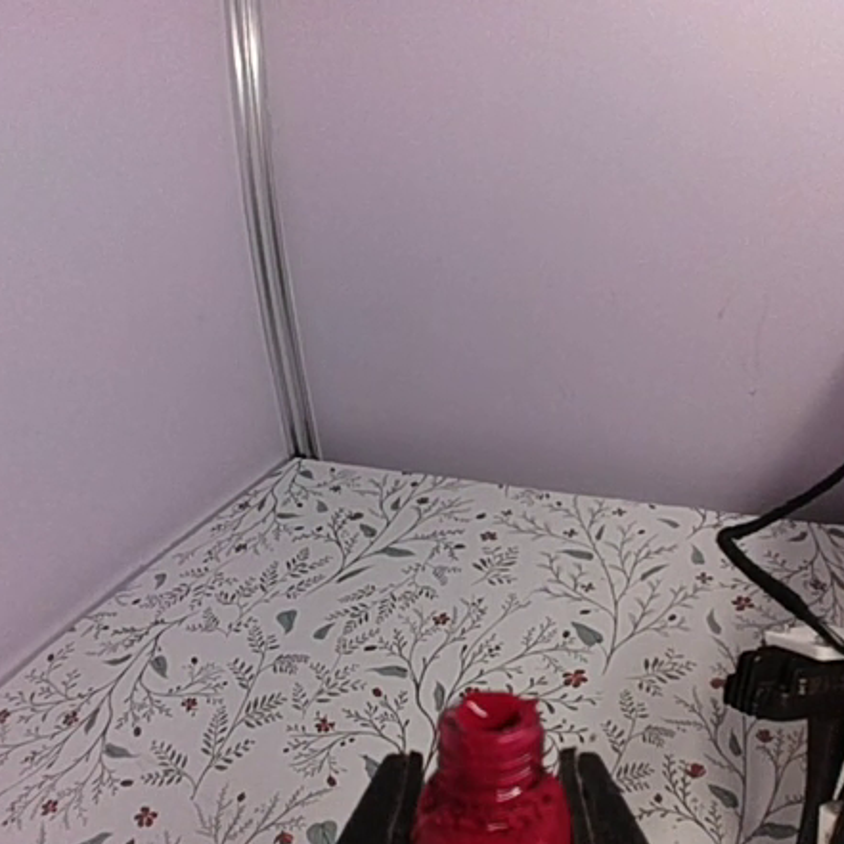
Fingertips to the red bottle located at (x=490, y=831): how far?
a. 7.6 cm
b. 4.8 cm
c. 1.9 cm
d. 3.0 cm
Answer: d
